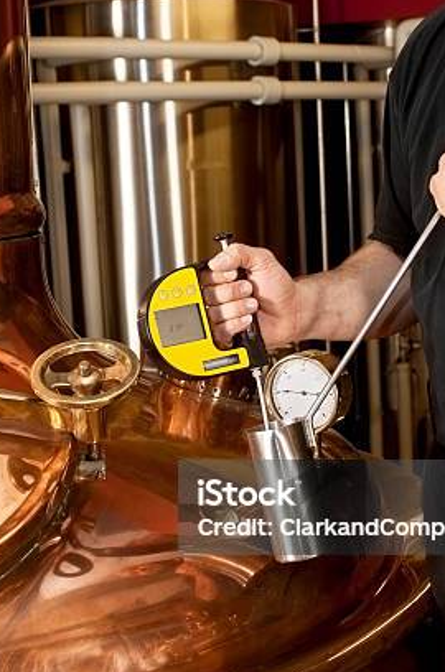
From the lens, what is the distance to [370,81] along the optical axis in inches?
121

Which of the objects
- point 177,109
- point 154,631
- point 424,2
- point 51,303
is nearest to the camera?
point 154,631

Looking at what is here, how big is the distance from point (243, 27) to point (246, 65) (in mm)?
103

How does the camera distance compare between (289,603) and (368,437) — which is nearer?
(289,603)

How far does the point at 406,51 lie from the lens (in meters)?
1.61

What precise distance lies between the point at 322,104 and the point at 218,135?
79cm

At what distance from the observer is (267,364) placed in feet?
4.87

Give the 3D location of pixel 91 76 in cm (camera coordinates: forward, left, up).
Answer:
(239, 23, 45)

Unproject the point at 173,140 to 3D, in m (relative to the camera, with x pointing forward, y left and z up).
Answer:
(2.41, 0.09, 0.34)

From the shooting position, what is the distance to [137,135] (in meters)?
2.40

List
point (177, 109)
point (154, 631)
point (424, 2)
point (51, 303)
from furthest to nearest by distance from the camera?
point (424, 2)
point (177, 109)
point (51, 303)
point (154, 631)

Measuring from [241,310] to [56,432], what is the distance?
0.25 m

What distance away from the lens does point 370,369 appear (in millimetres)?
3213

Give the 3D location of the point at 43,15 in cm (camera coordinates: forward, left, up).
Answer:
(269, 35, 63)

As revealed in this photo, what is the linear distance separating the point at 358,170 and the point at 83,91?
44.3 inches

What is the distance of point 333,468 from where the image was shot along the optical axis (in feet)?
4.71

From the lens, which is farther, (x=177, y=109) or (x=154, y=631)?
(x=177, y=109)

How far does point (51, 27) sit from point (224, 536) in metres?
1.51

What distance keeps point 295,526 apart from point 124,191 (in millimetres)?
1213

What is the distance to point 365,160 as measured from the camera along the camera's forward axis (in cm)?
312

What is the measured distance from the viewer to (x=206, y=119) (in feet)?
7.99

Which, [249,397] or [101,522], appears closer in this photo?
[101,522]

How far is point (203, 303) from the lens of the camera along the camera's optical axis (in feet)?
4.79
